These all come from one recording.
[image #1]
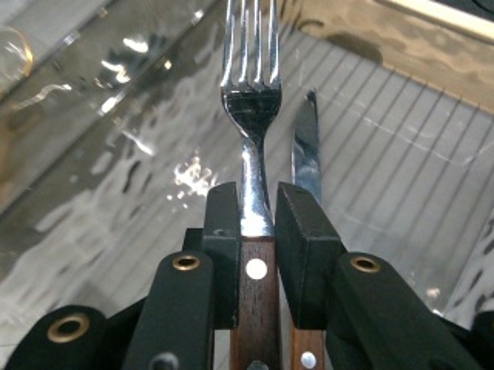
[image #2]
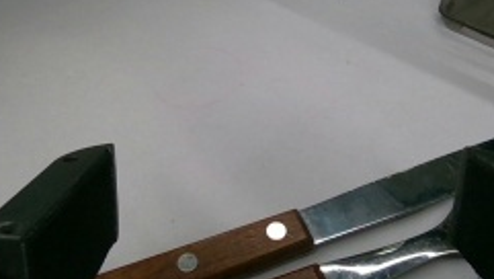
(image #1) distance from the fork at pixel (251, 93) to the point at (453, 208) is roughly 128 millimetres
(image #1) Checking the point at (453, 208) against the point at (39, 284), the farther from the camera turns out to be the point at (453, 208).
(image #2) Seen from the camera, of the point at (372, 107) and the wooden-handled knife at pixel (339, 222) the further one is the point at (372, 107).
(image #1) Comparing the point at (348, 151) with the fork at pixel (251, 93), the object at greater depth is the point at (348, 151).
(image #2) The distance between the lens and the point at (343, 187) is 150 millimetres.
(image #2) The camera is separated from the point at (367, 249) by 136 millimetres.
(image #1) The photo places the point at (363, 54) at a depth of 219 millimetres.
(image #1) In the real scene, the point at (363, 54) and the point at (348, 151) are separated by 73 millimetres, point to point.
